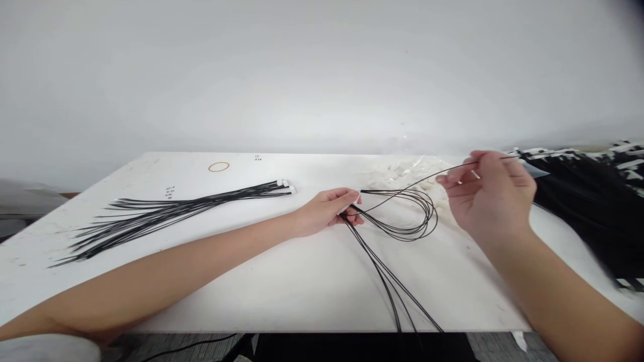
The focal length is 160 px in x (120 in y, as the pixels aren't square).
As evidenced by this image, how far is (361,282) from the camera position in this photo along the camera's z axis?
0.668 ft

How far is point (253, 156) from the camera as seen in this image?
1.340 ft

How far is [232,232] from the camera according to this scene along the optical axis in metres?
0.200

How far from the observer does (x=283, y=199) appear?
11.87 inches

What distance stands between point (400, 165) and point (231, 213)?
374 millimetres

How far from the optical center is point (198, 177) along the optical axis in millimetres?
348

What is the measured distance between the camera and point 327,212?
0.222m

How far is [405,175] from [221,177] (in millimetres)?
409

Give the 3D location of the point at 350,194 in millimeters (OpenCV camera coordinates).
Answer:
(34, 30, 242)

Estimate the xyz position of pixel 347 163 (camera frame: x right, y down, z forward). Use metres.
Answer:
(0.048, -0.050, 0.383)

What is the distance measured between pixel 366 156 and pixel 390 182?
11.9 cm

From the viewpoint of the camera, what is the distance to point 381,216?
28.3 centimetres

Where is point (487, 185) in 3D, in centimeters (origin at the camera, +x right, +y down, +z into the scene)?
(16.3, 0.9, 16.2)

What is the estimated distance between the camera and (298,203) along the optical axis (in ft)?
0.975

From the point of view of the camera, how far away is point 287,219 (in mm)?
214
